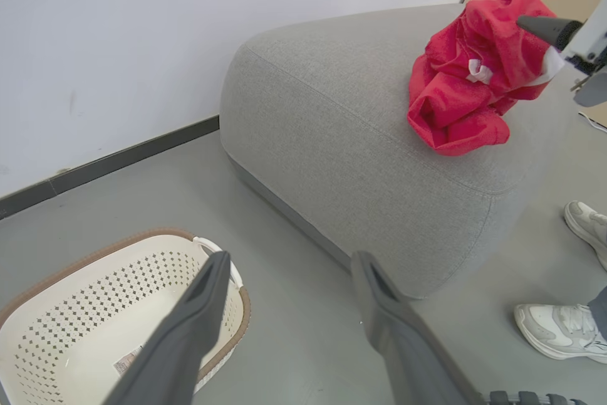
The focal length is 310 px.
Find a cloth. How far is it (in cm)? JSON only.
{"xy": [485, 68], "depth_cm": 34.9}
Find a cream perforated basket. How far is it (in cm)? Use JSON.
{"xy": [73, 328], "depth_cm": 47.0}
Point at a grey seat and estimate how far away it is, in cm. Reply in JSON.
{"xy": [326, 149], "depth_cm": 48.1}
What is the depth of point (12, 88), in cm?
50.9
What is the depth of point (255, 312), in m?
0.576
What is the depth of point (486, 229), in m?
0.403
